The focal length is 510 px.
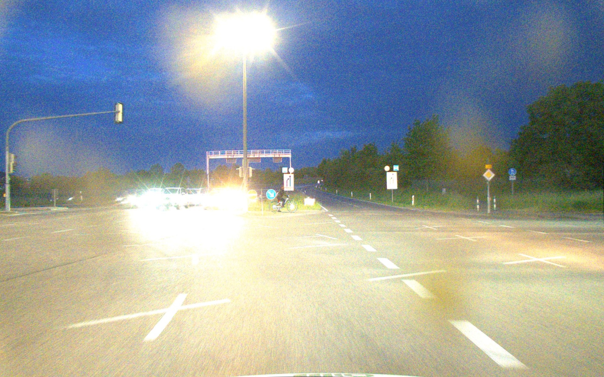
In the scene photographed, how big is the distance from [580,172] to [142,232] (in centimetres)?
4008

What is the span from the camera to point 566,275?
31.6ft

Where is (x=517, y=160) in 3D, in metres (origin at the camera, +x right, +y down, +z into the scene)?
(20.05, -2.24, 48.31)

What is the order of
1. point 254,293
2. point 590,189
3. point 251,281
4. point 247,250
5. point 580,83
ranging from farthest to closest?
1. point 580,83
2. point 590,189
3. point 247,250
4. point 251,281
5. point 254,293

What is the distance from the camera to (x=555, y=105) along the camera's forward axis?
47874mm

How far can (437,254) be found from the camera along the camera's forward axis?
42.1 feet

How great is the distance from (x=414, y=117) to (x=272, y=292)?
5586cm

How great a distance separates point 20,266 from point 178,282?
3.87 m

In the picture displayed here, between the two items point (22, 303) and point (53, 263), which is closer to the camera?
point (22, 303)

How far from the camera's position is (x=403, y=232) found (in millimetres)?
19183

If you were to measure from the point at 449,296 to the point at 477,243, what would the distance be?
8.11 metres

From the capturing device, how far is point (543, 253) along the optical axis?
42.5 feet

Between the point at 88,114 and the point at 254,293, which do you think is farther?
the point at 88,114

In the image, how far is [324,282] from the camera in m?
8.61

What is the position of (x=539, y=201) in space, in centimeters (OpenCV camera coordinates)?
(1722, 114, 3753)

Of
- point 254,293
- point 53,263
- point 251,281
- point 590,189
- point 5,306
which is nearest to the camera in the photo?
point 5,306

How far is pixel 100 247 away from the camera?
1351cm

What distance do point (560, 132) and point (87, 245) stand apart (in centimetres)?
4443

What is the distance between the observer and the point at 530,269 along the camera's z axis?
10409 mm

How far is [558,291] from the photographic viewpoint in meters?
7.99

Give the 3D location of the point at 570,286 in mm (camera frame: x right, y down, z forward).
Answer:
(4415, 1618, 8511)

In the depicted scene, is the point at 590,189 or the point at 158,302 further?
the point at 590,189

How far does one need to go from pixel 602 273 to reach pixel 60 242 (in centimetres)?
1396
